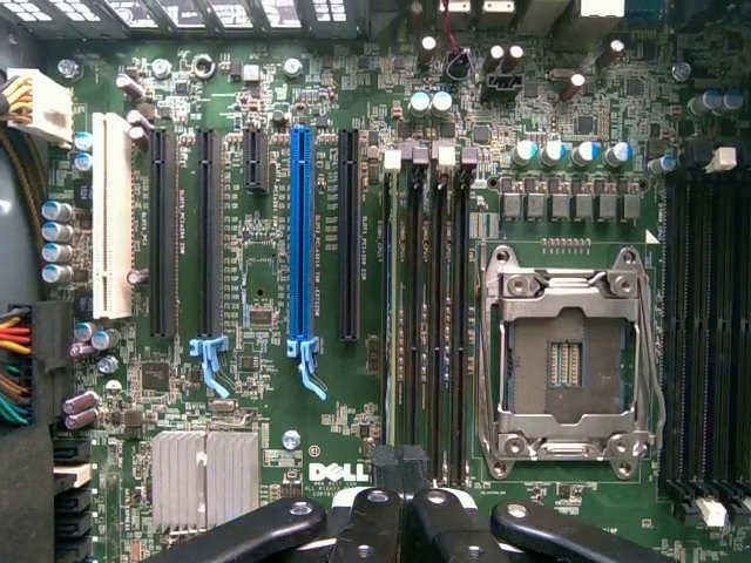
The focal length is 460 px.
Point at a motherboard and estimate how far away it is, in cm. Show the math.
Pixel: (332, 251)
Edge pixels: (49, 286), (675, 285)
Apparent size = sqrt((675 - 49)^2 + (286 - 285)^2) = 626 px
Physical size ≈ 27.7 cm
Depth = focal length * physical size / apparent size = 460 * 27.7 / 626 = 20.4 cm
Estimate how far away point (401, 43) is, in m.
0.202
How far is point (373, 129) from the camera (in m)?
0.203
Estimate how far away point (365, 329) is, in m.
0.205
